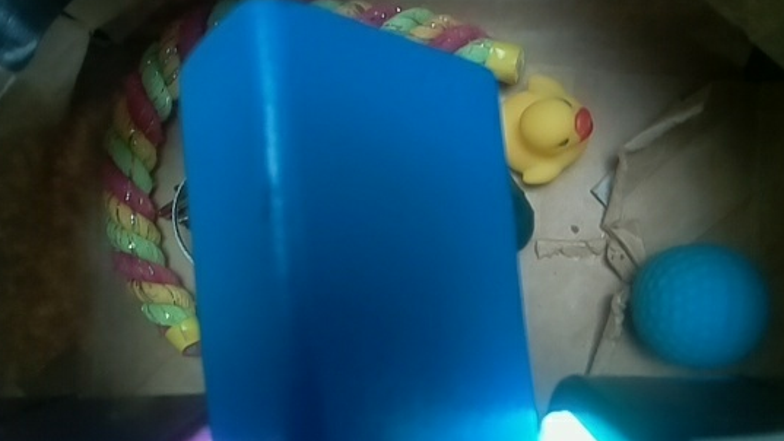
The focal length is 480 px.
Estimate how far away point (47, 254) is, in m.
0.169
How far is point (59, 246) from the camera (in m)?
0.173
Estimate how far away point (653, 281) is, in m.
0.151
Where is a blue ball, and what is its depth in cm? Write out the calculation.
Pixel: (700, 304)
Endpoints: (631, 305), (768, 305)
Size in pixels = 768 - 631 = 137 px
Actual size: about 4.0 cm
Distance from the camera = focal length * actual size / size in pixels = 480 * 4.0 / 137 = 14.0 cm
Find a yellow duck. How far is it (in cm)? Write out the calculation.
Pixel: (548, 126)
Endpoints: (511, 96), (570, 163)
Size in pixels = sqrt((570 - 511)^2 + (163 - 96)^2) = 89 px
Actual size: about 2.9 cm
Distance from the camera = focal length * actual size / size in pixels = 480 * 2.9 / 89 = 15.6 cm
